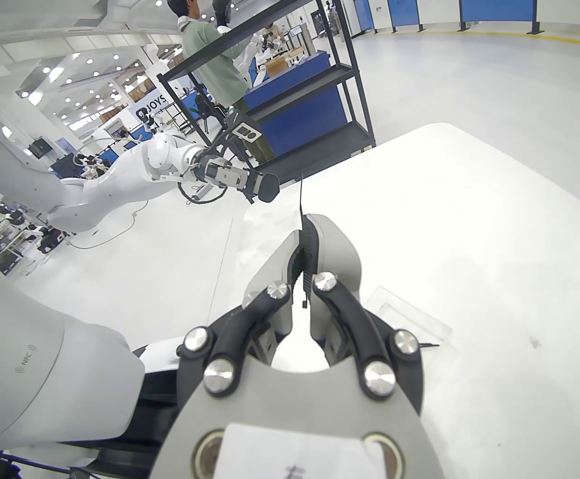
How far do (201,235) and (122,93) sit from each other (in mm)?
4711

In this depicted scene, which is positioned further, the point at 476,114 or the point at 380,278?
the point at 476,114

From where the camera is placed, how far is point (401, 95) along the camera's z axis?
231.4 cm

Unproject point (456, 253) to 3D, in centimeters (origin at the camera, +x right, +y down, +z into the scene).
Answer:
(22.1, 3.2, 30.2)

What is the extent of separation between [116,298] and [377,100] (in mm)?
3327

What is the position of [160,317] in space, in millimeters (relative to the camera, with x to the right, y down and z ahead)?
(-924, 582, 1404)

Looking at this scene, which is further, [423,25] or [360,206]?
[423,25]

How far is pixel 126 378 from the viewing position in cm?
37.1

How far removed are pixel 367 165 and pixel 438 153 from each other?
0.15 meters

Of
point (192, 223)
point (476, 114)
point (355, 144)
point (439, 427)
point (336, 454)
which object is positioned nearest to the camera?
point (336, 454)

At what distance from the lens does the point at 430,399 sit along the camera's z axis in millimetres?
211

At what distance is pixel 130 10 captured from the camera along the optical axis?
386.0 centimetres

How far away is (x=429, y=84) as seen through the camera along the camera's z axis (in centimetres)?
223.3

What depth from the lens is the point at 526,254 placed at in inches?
10.20

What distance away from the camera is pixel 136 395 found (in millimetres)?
386

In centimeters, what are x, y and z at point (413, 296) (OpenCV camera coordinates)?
(15.3, 8.8, 28.7)

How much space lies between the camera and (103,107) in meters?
4.14

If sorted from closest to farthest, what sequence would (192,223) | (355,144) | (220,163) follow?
(220,163) → (355,144) → (192,223)

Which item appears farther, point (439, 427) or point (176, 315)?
point (176, 315)

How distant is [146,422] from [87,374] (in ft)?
1.80

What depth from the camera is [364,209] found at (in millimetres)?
437

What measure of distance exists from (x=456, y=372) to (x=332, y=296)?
0.23 meters

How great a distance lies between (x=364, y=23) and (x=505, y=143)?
18.222ft
